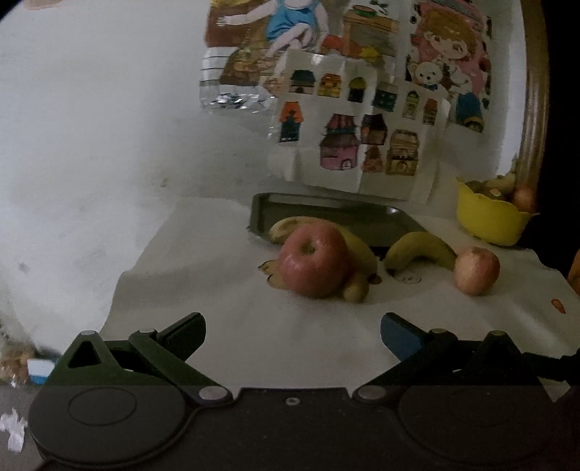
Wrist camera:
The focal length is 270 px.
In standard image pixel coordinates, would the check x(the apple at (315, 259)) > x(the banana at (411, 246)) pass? no
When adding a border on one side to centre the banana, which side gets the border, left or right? right
